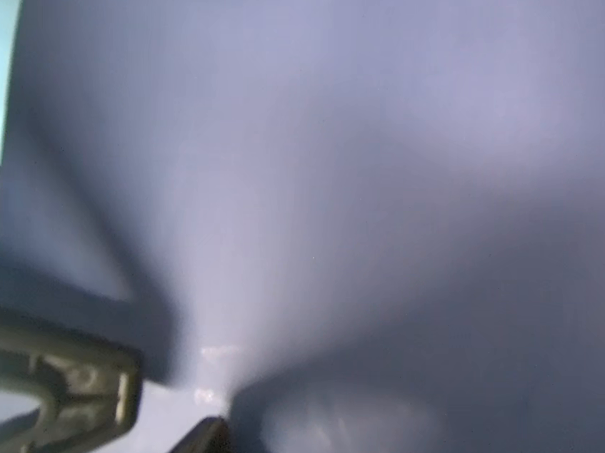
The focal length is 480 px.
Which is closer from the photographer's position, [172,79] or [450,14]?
[450,14]

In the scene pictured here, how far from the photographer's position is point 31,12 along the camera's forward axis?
0.10 meters

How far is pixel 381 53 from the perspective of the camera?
73 millimetres

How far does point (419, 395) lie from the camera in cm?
8.6

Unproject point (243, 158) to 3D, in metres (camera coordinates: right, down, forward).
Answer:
(-0.010, -0.012, 0.091)

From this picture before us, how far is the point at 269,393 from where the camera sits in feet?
0.33

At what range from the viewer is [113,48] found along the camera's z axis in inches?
3.89

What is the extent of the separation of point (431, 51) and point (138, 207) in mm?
64

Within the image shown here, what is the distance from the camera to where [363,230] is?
0.08 m

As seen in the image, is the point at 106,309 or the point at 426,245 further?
the point at 106,309

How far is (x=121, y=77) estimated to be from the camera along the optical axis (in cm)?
10.0

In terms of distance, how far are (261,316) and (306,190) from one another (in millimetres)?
26

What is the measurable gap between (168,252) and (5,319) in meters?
0.03

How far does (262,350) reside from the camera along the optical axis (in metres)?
0.10

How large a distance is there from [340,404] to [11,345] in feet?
0.19

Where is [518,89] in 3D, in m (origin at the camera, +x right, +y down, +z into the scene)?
(0.032, -0.019, 0.065)

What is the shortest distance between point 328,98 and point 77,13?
0.175 feet

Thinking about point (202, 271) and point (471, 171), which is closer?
point (471, 171)

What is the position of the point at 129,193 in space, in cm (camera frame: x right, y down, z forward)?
(-3.2, -0.7, 10.4)

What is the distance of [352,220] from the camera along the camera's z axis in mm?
83
